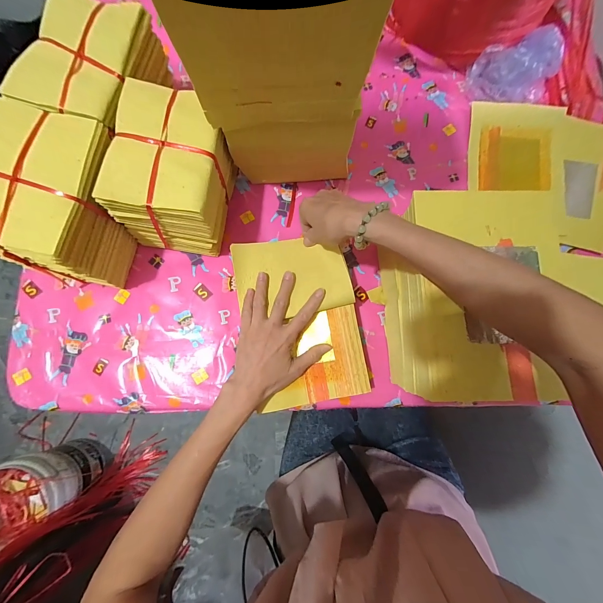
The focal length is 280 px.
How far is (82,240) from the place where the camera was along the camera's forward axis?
1.079 ft

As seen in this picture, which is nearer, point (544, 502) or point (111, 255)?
point (111, 255)

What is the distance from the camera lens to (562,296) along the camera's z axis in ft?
0.680

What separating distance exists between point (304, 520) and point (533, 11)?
0.883 meters

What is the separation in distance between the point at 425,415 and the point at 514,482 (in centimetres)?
33.9

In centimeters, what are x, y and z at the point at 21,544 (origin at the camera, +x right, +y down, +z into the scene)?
(-71.8, 62.3, 71.8)

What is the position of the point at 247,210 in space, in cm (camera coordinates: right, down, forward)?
(-8.9, -14.9, 46.1)

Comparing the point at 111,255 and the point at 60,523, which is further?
the point at 60,523

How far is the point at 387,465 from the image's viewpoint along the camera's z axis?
488mm

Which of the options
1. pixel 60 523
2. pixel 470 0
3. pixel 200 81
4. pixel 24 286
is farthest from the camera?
pixel 60 523

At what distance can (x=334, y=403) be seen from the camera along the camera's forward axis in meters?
0.422

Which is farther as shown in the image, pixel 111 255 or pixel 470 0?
pixel 470 0

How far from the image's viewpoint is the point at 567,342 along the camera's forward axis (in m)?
0.204

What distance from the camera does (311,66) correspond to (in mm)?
249

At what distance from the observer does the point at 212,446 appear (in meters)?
0.325

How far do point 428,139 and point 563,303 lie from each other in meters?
0.414

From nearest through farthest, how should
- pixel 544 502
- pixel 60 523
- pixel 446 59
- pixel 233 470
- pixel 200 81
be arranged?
pixel 200 81, pixel 446 59, pixel 544 502, pixel 60 523, pixel 233 470

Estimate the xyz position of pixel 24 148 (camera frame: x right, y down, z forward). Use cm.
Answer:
(-29.9, -16.5, 30.3)

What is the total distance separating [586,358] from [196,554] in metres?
1.018

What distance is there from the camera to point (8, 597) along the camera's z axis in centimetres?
58.9

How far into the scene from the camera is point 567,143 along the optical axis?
0.486 metres

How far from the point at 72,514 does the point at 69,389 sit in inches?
30.10

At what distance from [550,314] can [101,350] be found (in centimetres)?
52.3
